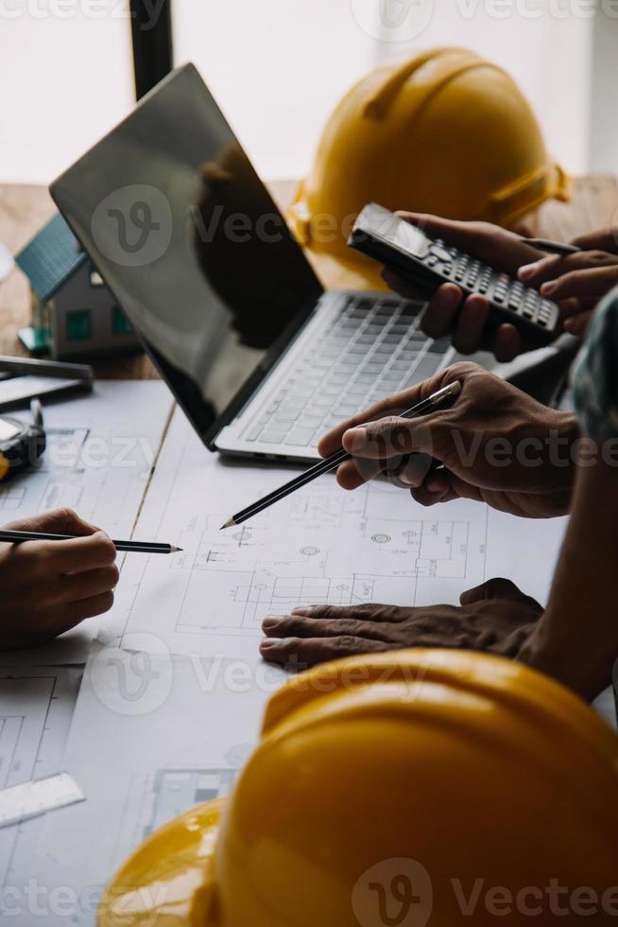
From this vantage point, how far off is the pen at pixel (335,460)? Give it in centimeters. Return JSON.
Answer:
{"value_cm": 102.7}
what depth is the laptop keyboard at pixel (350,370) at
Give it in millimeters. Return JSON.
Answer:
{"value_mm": 1197}
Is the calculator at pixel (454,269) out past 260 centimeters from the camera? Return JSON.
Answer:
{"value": false}
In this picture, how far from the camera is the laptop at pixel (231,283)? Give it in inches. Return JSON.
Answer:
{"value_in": 46.8}
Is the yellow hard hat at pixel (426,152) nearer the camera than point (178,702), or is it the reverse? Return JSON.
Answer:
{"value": "point (178,702)"}
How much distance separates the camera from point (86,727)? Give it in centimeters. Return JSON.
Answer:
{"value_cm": 90.7}
